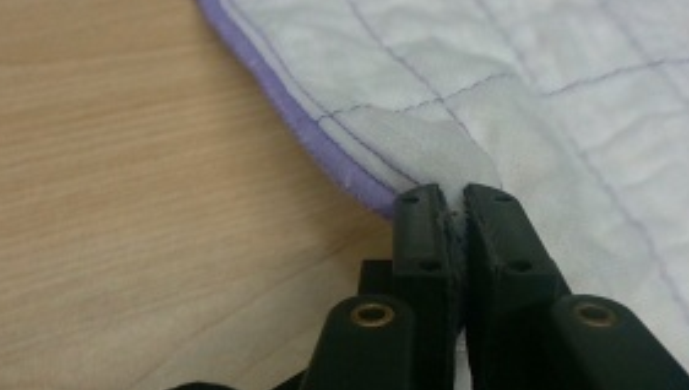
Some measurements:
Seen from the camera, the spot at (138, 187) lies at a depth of 14.7 cm.
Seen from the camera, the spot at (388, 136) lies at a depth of 13.3 cm.
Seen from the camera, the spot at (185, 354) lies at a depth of 12.4 cm.
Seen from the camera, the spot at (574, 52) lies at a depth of 17.6 cm.
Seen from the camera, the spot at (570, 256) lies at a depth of 13.6 cm.
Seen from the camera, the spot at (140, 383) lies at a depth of 12.0 cm.
